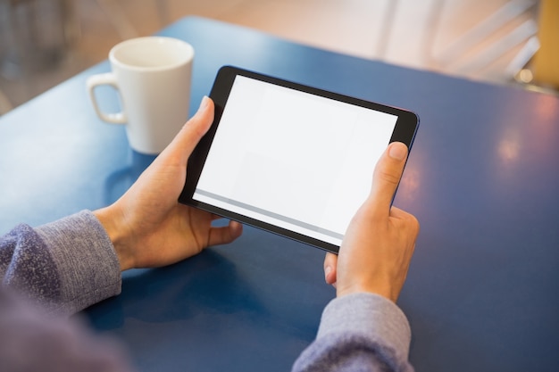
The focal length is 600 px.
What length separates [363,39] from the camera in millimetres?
2951

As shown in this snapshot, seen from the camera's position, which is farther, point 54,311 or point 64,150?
point 64,150

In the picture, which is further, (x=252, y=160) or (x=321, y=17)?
(x=321, y=17)

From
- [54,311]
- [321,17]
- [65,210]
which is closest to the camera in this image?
[54,311]

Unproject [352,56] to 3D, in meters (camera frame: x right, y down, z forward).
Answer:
(0.15, -0.26, 1.20)

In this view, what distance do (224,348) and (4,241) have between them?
0.26 m

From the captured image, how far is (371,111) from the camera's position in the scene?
0.70 metres

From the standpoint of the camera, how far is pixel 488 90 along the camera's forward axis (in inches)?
44.1

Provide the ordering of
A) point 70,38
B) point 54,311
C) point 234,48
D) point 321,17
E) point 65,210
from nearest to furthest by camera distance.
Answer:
point 54,311 → point 65,210 → point 234,48 → point 70,38 → point 321,17

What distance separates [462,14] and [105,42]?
73.0 inches

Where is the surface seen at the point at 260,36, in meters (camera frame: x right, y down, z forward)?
(-0.04, -0.31, 1.26)

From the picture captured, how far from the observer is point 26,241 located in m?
0.62

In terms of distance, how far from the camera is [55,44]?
8.97 feet

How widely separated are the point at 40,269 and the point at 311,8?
2.83 metres

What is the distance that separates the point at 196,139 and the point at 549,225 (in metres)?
0.50

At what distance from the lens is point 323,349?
1.70 feet

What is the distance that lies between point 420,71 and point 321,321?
0.72 metres

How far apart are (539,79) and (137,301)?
1.46 m

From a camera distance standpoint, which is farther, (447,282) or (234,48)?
(234,48)

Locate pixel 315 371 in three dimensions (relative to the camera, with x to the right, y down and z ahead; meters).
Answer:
(0.03, 0.16, 0.52)

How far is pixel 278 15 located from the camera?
122 inches

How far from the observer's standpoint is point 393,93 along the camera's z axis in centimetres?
108

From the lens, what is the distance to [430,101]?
42.5 inches
